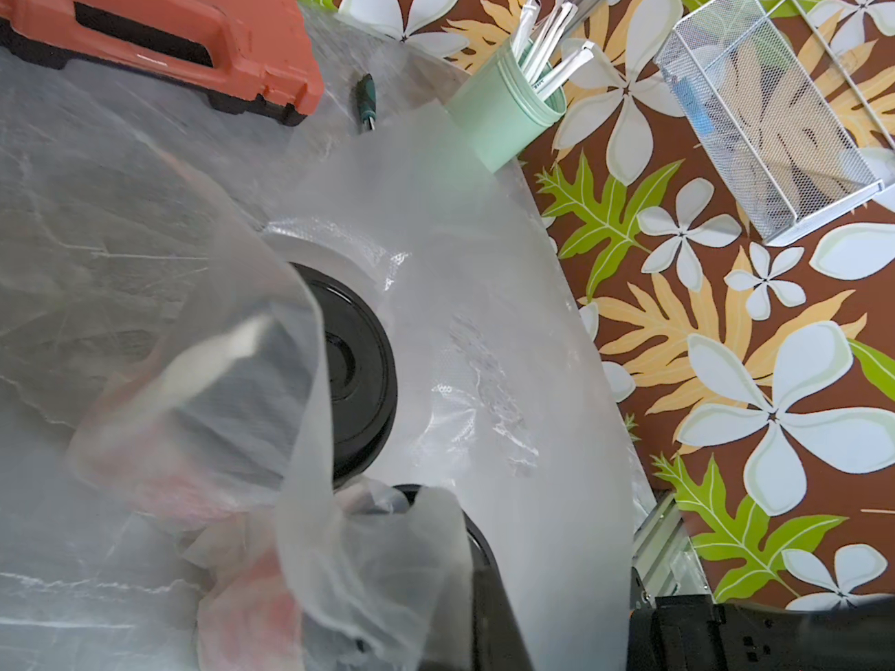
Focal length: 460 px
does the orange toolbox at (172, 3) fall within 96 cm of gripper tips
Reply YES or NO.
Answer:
YES.
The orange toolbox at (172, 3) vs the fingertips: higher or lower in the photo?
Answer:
Higher.
